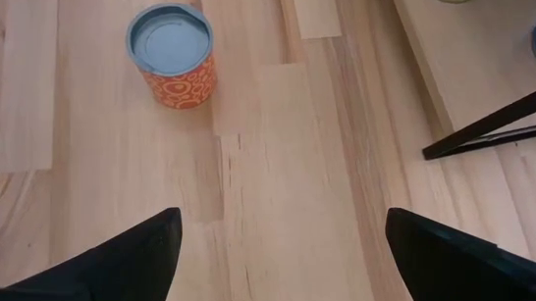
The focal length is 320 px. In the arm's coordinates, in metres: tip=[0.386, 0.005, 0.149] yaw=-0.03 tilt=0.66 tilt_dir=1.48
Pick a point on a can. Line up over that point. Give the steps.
Can: pixel (170, 31)
Where the gripper would land: (263, 244)
Offset right in the image ≈ -0.076 m
Offset up in the image ≈ 0.160 m
Image right, in the arm's axes = (cos(yaw), sin(yaw)) = (cos(-0.03), sin(-0.03)) = (1.000, -0.030)
Image up, in the arm's axes = (-sin(yaw), cos(yaw)) = (0.030, 1.000)
Move = offset right * image right + offset up * image up = -0.076 * (1.000, -0.030) + 0.160 * (0.030, 1.000) = (-0.071, 0.162) m
Target = tip + move = (0.386, 0.005) + (-0.071, 0.162) = (0.315, 0.167) m
Length of the move = sqrt((-0.071)^2 + 0.162^2) = 0.177 m
Already lined up (within 0.02 m)? 0.177 >= 0.02, so no
